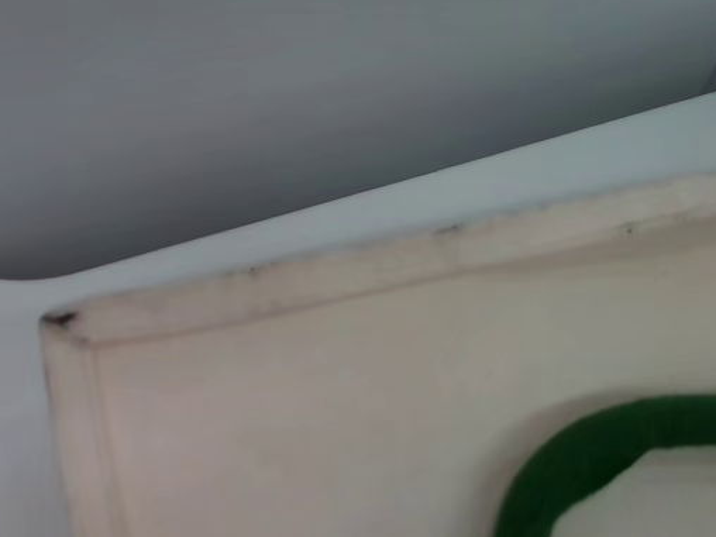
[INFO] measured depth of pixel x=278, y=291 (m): 0.211
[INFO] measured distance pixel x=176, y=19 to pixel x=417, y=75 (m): 0.100
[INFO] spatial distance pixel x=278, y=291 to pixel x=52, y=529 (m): 0.099
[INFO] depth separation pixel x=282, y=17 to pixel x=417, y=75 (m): 0.050
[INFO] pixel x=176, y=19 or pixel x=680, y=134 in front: pixel x=176, y=19
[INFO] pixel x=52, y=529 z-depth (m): 0.240
